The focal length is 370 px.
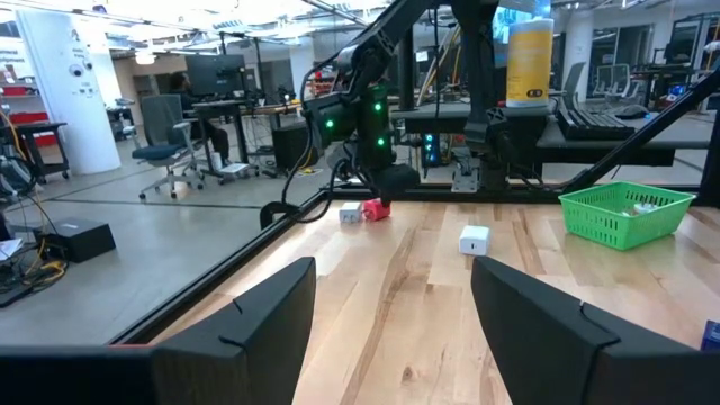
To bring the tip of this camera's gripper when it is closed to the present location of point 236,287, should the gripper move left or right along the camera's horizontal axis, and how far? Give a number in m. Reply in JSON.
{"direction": "left", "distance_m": 0.179}

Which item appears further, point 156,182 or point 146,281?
point 156,182

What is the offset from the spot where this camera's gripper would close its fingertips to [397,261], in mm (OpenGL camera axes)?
(39, -61, -414)

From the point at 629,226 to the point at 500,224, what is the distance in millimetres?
186

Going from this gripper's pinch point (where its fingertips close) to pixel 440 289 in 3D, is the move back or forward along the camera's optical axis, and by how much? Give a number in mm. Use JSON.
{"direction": "forward", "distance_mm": 334}

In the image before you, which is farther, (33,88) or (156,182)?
(33,88)

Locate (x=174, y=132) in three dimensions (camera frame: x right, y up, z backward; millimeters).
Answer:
(-1840, 720, -3541)

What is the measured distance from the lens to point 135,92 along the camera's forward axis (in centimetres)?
515.1

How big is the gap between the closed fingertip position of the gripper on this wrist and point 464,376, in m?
0.252

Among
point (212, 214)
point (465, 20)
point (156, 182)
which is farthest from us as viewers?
point (156, 182)

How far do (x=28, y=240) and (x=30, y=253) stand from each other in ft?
0.517

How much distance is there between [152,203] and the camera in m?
3.961

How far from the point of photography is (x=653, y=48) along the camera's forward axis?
3.711m

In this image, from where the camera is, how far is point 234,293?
474mm

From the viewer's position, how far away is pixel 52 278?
2.417 metres

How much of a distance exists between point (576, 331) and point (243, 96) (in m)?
4.342

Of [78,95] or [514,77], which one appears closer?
[514,77]

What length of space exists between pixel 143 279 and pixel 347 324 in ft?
7.921

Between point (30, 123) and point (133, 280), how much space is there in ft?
12.560

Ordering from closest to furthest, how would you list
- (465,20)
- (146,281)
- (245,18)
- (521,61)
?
(465,20) → (521,61) → (146,281) → (245,18)

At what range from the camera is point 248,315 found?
68 millimetres

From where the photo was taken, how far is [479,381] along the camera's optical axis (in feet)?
1.004

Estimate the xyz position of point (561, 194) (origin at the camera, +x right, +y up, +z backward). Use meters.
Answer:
(0.379, 0.022, -0.690)

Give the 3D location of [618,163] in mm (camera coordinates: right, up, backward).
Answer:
(460, 76, -652)

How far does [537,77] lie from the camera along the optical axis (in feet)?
3.041

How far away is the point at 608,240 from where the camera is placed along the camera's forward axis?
50.8 centimetres

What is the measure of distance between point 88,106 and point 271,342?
19.613ft
